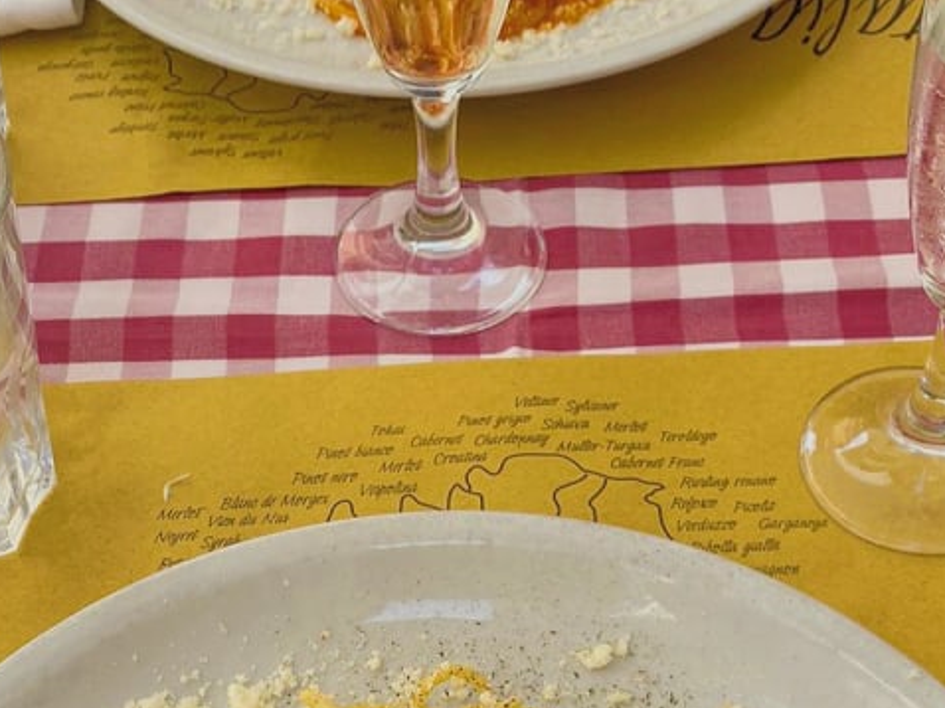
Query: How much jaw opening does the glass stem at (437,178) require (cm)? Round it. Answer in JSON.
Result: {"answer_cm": 1}
